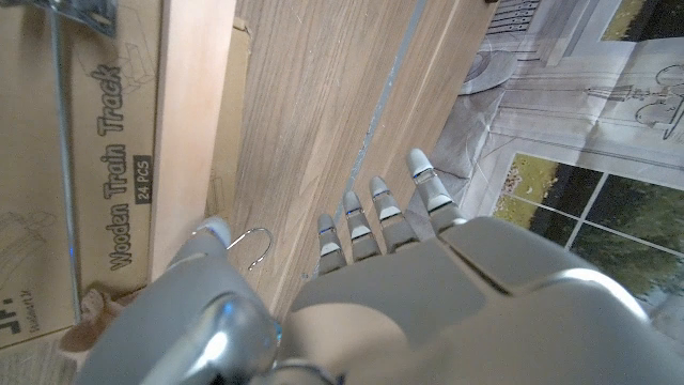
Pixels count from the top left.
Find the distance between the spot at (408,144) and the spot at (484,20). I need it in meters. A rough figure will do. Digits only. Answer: 0.31
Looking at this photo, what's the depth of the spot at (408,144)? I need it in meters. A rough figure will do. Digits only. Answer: 0.51
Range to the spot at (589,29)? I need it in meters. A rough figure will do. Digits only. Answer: 0.42
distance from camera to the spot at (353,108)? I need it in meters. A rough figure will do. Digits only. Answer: 0.35
